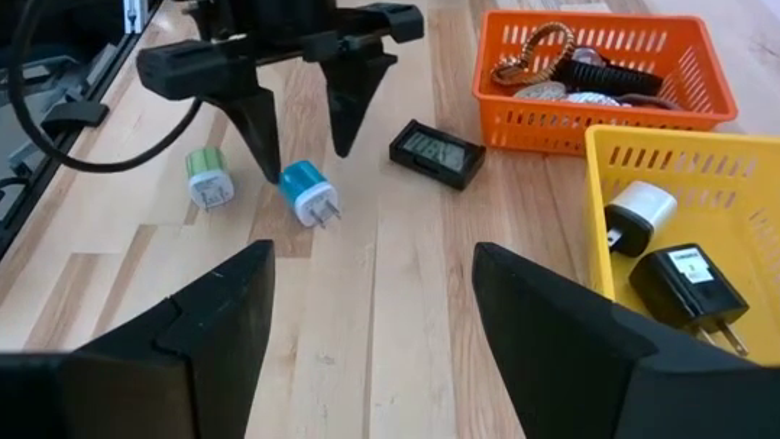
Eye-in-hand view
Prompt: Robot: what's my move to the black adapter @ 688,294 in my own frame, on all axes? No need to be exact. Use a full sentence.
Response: Reaching the black adapter @ 688,294 means the fingers travel 17 cm right, 8 cm down and 10 cm forward.

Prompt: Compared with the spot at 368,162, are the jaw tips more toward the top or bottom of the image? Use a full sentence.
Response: The jaw tips are closer to the bottom edge than the spot at 368,162.

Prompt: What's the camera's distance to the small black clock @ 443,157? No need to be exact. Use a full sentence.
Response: Seen from the camera, the small black clock @ 443,157 lies at a depth of 34 cm.

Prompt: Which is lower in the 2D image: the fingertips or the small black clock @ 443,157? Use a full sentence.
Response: In the 2D image, the fingertips appear lower than the small black clock @ 443,157.

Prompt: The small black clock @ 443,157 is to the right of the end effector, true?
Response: yes

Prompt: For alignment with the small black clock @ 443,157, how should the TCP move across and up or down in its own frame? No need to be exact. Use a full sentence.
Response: The in-plane displacement from the gripper axis to the small black clock @ 443,157 amounts to 7 cm right and 5 cm down.

